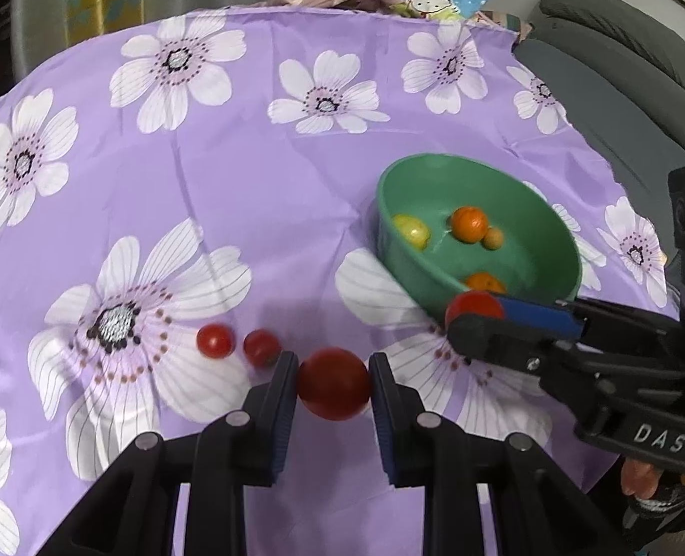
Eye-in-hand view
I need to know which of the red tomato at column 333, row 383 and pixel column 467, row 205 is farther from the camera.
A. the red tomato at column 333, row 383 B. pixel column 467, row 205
B. pixel column 467, row 205
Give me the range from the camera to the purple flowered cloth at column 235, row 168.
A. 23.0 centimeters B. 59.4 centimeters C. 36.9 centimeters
C. 36.9 centimeters
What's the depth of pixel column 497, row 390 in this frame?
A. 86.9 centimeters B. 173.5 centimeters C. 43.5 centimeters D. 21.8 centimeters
D. 21.8 centimeters
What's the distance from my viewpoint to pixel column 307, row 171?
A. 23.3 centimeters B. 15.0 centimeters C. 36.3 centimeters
C. 36.3 centimeters
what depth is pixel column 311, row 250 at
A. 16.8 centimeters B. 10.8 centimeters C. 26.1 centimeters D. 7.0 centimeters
C. 26.1 centimeters
